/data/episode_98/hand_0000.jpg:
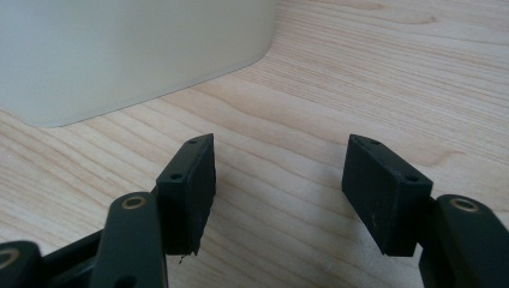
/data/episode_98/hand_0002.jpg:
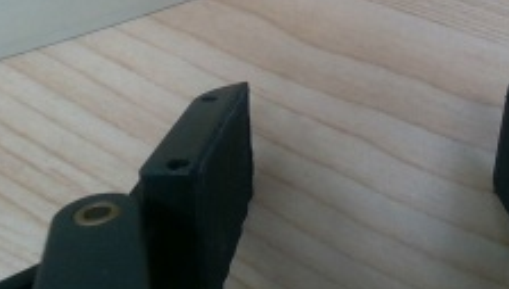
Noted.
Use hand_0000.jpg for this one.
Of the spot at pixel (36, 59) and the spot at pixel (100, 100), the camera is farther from the spot at pixel (100, 100).
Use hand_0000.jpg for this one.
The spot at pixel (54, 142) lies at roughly twelve centimetres from the camera.
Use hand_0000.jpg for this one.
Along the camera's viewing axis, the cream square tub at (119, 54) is eleven centimetres out.
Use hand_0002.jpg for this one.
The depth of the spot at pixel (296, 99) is twelve centimetres.
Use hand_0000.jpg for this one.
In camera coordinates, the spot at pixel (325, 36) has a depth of sixteen centimetres.
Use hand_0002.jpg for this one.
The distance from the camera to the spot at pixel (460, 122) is eleven centimetres.
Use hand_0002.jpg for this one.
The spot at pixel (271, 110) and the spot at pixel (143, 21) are five centimetres apart.
